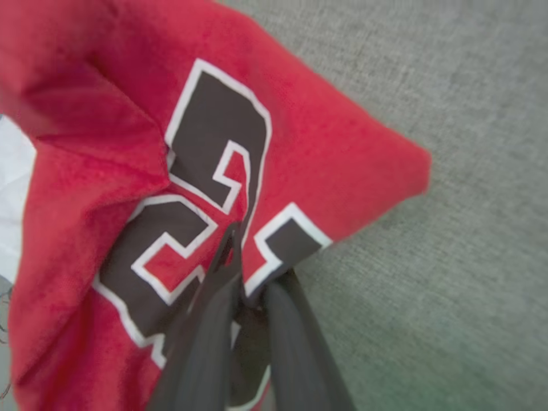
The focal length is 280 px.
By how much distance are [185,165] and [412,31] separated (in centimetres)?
8.3

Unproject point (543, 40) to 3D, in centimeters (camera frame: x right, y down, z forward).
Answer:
(7.2, -4.4, 7.9)

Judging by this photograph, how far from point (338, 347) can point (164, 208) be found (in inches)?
3.00

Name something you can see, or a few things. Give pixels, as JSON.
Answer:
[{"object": "garment", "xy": [103, 142]}]

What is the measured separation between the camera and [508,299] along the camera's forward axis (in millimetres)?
82

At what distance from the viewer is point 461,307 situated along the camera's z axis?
0.085 m

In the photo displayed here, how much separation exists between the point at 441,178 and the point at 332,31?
0.059 meters

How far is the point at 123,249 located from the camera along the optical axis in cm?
9.2

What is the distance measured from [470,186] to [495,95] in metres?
0.026

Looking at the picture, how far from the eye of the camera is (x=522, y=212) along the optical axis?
0.264 feet

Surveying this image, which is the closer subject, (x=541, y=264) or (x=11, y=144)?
(x=541, y=264)

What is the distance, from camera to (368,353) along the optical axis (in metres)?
0.093

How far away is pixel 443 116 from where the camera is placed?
8.6 cm

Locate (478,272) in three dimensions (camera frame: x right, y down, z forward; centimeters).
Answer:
(5.6, 1.9, 8.4)

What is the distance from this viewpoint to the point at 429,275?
0.087 metres

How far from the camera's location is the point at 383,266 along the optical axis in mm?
91

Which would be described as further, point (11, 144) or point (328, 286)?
point (11, 144)
